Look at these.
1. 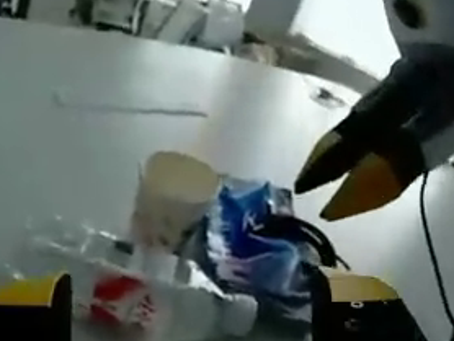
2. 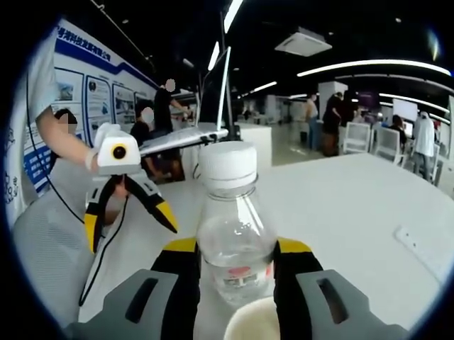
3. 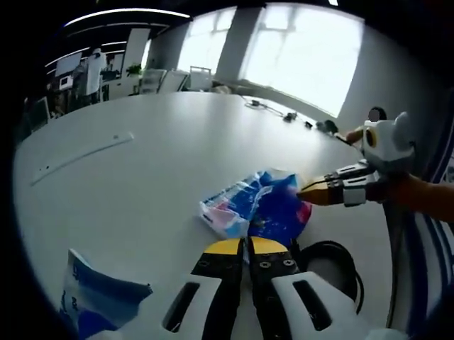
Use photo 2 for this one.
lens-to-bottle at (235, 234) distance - 7.8 centimetres
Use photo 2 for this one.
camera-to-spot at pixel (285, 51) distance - 234.9 centimetres
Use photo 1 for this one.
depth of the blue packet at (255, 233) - 33.4 centimetres
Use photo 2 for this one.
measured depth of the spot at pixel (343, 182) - 37.5 centimetres
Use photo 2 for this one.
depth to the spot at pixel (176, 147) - 34.3 centimetres
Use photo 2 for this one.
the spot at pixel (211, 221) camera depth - 8.1 centimetres
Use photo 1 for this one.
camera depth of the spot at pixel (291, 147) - 68.5 centimetres
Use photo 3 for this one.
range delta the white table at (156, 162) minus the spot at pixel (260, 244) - 11.4 centimetres
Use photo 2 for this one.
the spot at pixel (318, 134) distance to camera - 301.7 centimetres
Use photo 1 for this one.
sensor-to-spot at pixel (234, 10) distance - 241.3 centimetres
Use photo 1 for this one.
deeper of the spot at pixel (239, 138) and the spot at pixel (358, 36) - the spot at pixel (358, 36)
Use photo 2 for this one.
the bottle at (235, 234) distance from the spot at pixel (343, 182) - 44.8 centimetres
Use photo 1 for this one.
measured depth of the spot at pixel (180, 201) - 25.0 centimetres
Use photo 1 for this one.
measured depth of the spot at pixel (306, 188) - 23.0 centimetres
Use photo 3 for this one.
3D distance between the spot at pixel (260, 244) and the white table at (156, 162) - 20.1 centimetres
